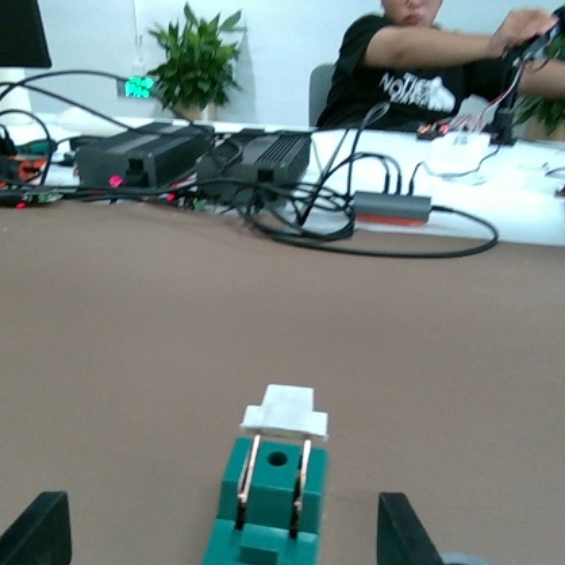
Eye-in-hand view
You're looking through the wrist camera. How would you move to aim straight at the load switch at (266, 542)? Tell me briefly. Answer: Correction is 0.010 m right and 0.021 m down.
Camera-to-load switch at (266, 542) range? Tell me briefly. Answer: About 0.198 m from the camera.
